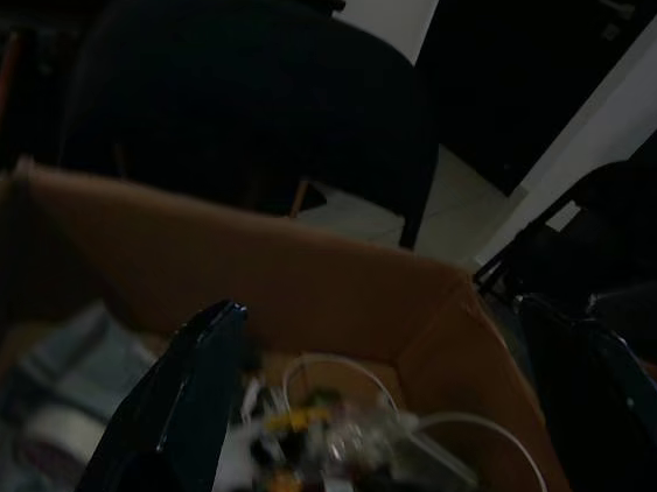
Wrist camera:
closer to camera (pixel [343, 238] vs pixel [188, 430]): pixel [188, 430]
viewer distance to pixel [169, 459] (millimeters): 67
pixel [455, 297] depth (millimeters): 426
pixel [591, 338] distance from viewpoint (millimeters): 83
